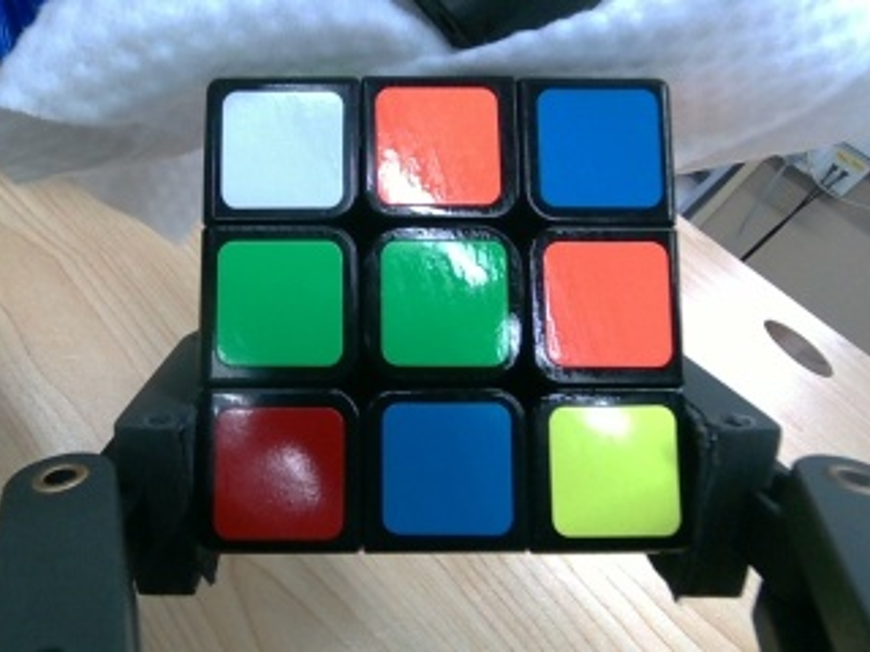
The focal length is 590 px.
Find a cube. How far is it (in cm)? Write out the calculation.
Position in the image: (444, 305)
Endpoints: (379, 302), (509, 302)
Apparent size = 509 - 379 = 130 px
Physical size ≈ 1.6 cm
Depth = focal length × physical size / apparent size = 590 × 1.6 / 130 = 7.3 cm
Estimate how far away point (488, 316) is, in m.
0.074
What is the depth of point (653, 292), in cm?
7.4
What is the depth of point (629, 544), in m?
0.073
